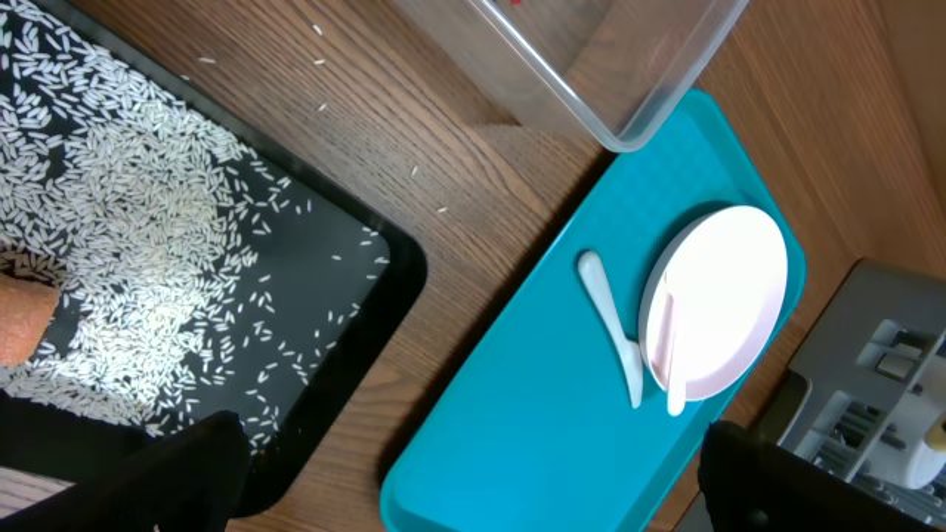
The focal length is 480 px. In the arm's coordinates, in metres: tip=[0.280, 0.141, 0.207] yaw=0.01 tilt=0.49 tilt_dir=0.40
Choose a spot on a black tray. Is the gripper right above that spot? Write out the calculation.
Black tray: at (67, 448)
Going straight down, the gripper lands at: (310, 235)
Offset right in the picture ≈ -0.126 m
Offset up in the picture ≈ -0.094 m
Picture right, in the arm's axes = (cos(yaw), sin(yaw)) = (cos(0.01), sin(0.01)) = (1.000, 0.010)
Picture up, in the arm's axes = (-sin(yaw), cos(yaw)) = (-0.010, 1.000)
Move = offset right × picture right + offset up × picture up = -0.126 × (1.000, 0.010) + (-0.094) × (-0.010, 1.000) = (-0.125, -0.095) m
Target = tip + move = (0.280, 0.141) + (-0.125, -0.095) = (0.155, 0.046) m
Distance to move = √((-0.125)² + (-0.095)²) = 0.157 m
Lined up (within 0.02 m)? 0.157 ≥ 0.02, so no
